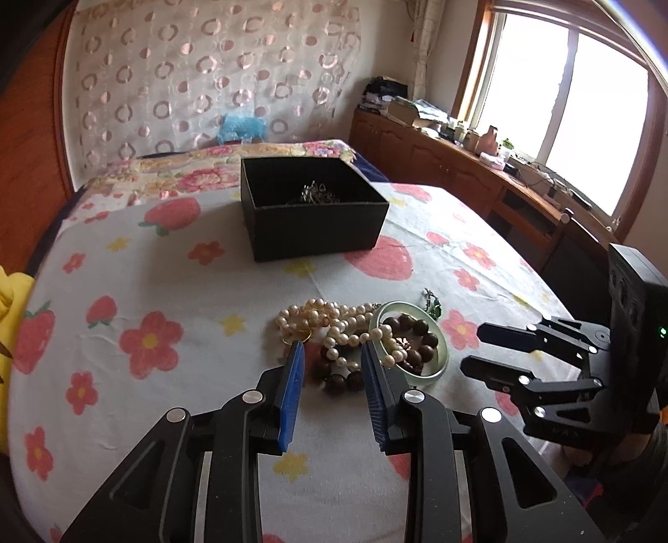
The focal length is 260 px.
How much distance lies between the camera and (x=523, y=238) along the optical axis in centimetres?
114.8

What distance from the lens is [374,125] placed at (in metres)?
1.776

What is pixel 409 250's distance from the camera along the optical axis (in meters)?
0.285

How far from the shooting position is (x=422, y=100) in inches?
61.36

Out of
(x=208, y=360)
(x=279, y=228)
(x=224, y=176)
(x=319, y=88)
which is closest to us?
(x=208, y=360)

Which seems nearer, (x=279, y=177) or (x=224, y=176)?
(x=279, y=177)

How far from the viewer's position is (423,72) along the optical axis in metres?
1.468

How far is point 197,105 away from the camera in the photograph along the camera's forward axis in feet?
4.437

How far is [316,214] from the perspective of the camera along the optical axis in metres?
0.211

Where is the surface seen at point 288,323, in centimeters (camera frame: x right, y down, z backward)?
(-3.2, 2.8, -18.0)

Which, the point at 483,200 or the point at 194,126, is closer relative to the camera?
the point at 483,200

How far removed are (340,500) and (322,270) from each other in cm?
18.6

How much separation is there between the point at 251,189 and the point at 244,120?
184.1 centimetres

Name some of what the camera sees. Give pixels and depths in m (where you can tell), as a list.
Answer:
- silver chain (432, 303)
- tablecloth (167, 272): 0.197 m
- pearl necklace (334, 322)
- pale green jade bangle (439, 364)
- wooden cabinet (459, 167): 1.245 m
- black open box (309, 209): 0.204 m

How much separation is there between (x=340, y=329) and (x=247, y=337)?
66 mm

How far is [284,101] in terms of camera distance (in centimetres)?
162.7

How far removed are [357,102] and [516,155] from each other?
4.607ft

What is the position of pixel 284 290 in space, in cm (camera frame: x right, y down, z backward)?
(-4.1, 0.5, -21.0)
